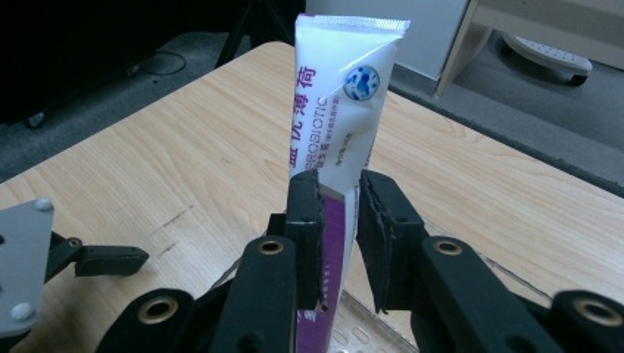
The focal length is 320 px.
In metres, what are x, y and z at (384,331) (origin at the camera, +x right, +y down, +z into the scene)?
(0.050, 0.106, 0.217)

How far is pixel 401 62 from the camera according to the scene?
1382mm

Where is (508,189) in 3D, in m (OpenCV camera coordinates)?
(0.188, 0.012, 0.303)

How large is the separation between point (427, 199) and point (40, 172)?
36.0cm

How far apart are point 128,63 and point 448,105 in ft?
4.341

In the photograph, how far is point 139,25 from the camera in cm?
124.8

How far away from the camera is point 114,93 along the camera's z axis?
1.314 m

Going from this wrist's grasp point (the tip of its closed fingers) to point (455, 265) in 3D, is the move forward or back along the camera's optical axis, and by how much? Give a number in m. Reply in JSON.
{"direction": "back", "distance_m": 0.049}

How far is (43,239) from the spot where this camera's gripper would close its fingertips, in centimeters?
12.9

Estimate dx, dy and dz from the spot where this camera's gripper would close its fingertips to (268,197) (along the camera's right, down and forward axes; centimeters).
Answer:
(-4.7, 1.3, 17.2)

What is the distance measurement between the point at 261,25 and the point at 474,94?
948 mm

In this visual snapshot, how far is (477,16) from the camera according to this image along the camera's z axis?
1104mm

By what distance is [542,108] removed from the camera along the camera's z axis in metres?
1.328

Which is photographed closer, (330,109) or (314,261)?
(314,261)

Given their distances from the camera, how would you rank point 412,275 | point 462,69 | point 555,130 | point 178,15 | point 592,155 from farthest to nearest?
point 462,69
point 178,15
point 555,130
point 592,155
point 412,275

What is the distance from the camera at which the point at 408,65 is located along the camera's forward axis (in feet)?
4.494

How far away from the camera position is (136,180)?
29.4 cm

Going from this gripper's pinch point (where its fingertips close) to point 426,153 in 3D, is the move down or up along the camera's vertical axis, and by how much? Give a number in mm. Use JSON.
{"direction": "up", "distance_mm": 30}

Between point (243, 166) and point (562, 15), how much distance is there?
116.0cm

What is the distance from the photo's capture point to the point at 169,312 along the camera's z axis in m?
0.057

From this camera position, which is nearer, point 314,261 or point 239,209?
point 314,261

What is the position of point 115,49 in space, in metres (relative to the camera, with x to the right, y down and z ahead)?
(-0.757, -0.492, 1.228)

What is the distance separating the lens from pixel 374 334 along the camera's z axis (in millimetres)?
216

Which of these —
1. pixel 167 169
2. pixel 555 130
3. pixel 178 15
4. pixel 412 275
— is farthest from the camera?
pixel 178 15

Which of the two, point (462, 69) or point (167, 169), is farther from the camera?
point (462, 69)

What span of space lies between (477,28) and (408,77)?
12.48 inches

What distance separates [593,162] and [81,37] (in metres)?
1.873
